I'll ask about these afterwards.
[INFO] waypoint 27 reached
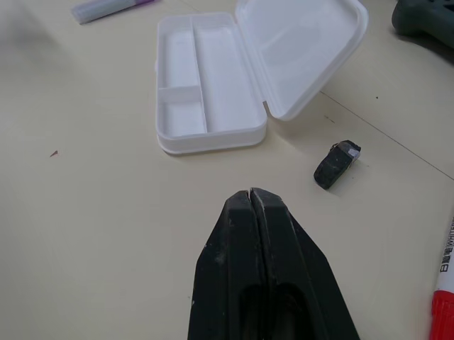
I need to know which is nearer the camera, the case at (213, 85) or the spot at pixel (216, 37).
the case at (213, 85)

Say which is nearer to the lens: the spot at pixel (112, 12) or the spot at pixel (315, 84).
the spot at pixel (315, 84)

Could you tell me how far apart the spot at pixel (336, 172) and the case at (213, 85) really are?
around 13.7 centimeters

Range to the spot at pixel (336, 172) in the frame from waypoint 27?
around 19.1 centimeters

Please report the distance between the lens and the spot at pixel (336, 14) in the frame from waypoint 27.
around 18.0 centimeters

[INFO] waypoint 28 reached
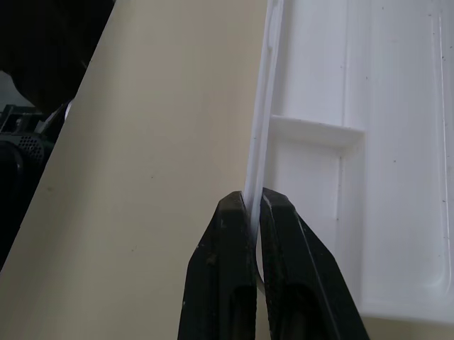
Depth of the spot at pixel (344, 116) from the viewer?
around 13.9 centimeters

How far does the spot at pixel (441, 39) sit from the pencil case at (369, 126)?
around 7.1 centimeters

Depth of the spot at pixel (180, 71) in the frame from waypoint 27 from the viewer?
around 27.3 centimeters

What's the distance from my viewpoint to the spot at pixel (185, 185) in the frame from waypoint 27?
around 19.5 centimeters

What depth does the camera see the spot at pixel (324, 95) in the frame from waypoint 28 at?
around 14.3 centimeters

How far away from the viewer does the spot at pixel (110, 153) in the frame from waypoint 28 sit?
around 17.7 centimeters

